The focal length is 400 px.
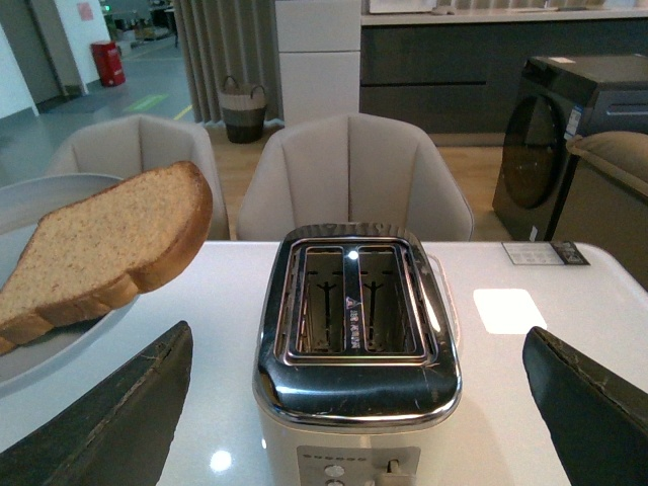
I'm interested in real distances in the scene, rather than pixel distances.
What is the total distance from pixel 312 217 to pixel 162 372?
821 mm

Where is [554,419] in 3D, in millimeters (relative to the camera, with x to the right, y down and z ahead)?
(51, 38, 89)

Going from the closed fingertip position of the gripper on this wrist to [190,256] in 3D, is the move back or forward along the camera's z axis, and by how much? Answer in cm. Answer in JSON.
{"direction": "forward", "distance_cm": 12.3}

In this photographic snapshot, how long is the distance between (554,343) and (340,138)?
833 mm

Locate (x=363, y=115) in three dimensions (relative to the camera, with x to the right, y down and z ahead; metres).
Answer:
(0.089, -0.295, 0.899)

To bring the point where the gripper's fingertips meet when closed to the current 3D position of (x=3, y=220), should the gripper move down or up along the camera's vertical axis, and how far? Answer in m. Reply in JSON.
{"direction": "up", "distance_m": 0.045}

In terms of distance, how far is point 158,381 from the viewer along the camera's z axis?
81 mm

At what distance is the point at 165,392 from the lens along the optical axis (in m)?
0.085

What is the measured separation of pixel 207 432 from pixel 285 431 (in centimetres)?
22.7

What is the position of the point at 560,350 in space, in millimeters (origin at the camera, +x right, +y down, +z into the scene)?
(52, 23, 88)

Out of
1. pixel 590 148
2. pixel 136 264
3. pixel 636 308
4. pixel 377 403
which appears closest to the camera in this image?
pixel 136 264

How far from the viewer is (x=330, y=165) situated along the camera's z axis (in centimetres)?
88.5

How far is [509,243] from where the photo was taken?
765mm

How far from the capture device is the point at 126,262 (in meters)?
0.219

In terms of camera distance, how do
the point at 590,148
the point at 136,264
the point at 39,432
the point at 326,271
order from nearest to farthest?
the point at 39,432 < the point at 136,264 < the point at 326,271 < the point at 590,148

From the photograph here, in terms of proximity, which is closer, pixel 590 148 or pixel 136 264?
pixel 136 264

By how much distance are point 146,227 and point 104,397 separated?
7.05 inches

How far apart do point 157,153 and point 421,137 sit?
1.972 ft

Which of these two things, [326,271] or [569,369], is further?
[326,271]

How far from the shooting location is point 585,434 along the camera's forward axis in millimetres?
80

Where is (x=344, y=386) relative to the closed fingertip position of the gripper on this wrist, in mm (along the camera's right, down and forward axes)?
(6, 70, 168)

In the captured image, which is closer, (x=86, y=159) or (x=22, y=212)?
(x=22, y=212)

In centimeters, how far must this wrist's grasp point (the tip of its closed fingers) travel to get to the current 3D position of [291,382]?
18.7

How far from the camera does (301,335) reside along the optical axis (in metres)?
0.314

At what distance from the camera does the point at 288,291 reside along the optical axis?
0.356 m

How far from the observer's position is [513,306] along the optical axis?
61.9 cm
